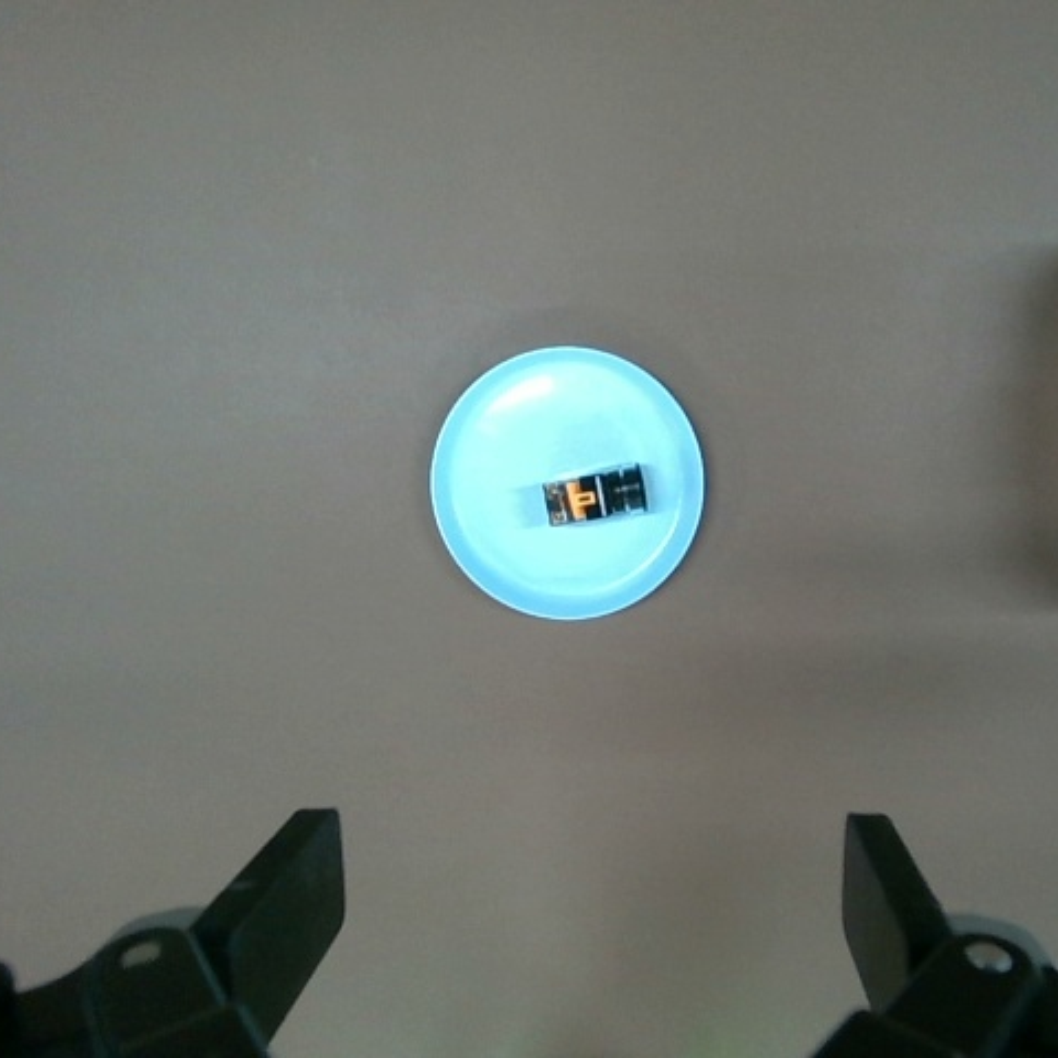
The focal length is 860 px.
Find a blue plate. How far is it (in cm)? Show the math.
Pixel: (563, 413)
Edge pixels: (430, 482), (702, 482)
Span in the image = 702 - 430 = 272 px
Actual span ≈ 18.5 cm
Distance from the camera = focal length · actual span / span in the image = 860 · 18.5 / 272 = 58.5 cm
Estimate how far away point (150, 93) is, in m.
0.564
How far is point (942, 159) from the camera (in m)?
0.576
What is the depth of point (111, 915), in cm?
63.3
